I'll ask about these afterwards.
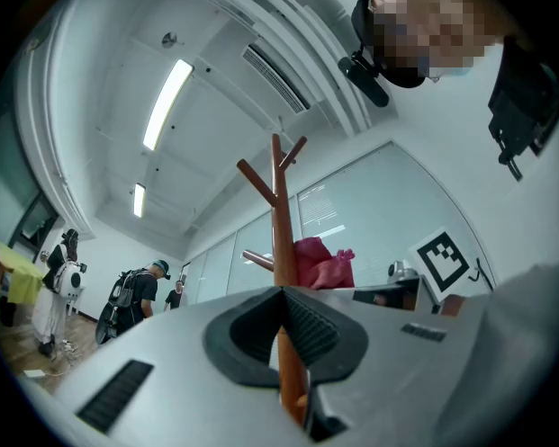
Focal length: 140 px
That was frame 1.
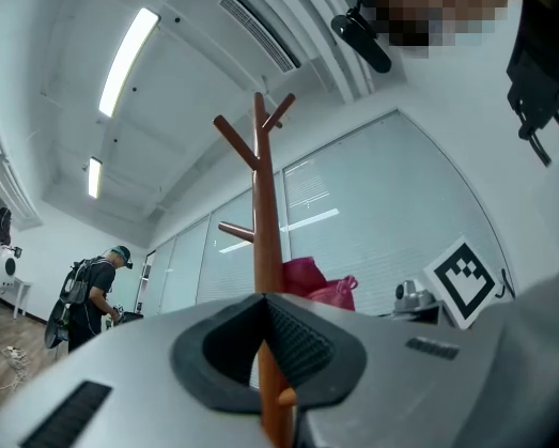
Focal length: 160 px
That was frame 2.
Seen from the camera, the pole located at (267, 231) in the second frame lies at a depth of 17 centimeters.
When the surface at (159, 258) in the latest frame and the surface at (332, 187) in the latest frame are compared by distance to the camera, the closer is the surface at (332, 187) in the latest frame.
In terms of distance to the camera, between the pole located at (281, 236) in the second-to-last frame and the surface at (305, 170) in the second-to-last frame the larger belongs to the surface at (305, 170) in the second-to-last frame.
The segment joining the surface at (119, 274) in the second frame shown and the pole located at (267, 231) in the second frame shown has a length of 402 centimeters.
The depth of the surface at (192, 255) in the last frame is 166 centimeters.
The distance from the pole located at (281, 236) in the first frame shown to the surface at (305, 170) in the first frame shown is 139 centimeters.
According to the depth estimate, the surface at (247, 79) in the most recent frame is 133 centimeters from the camera.
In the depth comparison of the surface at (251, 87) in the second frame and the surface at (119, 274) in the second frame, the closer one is the surface at (251, 87) in the second frame.
